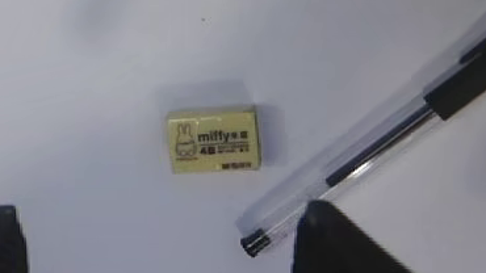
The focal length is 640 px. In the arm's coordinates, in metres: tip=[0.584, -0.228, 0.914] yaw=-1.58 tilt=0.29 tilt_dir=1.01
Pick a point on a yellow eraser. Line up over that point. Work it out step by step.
Yellow eraser: pixel (213, 141)
Where the gripper would land: (231, 67)
Offset right in the image ≈ -0.004 m
Offset up in the image ≈ -0.024 m
Image right, in the arm's axes = (cos(yaw), sin(yaw)) = (cos(-1.58), sin(-1.58)) = (-0.009, -1.000)
Image up, in the arm's axes = (-sin(yaw), cos(yaw)) = (1.000, -0.009)
Move = offset right × image right + offset up × image up = -0.004 × (-0.009, -1.000) + (-0.024) × (1.000, -0.009) = (-0.024, 0.004) m
Target = tip + move = (0.584, -0.228) + (-0.024, 0.004) = (0.560, -0.224) m
Length of the move = √((-0.024)² + 0.004²) = 0.024 m
Lined up before the move (within 0.02 m)? 0.024 ≥ 0.02, so no
